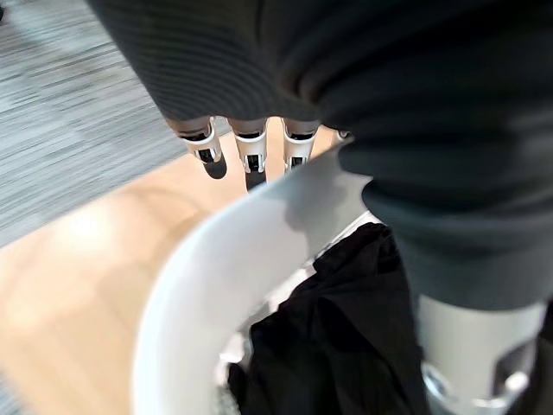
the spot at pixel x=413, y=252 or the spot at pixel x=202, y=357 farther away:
The spot at pixel x=202, y=357
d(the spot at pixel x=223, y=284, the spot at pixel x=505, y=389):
3.3 in
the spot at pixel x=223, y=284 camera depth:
3.7 in
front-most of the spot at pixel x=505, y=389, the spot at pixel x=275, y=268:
The spot at pixel x=505, y=389
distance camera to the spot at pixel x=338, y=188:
3.8 in
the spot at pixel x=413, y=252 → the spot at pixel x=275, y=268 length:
2.1 in
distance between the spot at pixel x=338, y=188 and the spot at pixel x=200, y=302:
2.4 in
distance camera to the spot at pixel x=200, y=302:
3.6 in
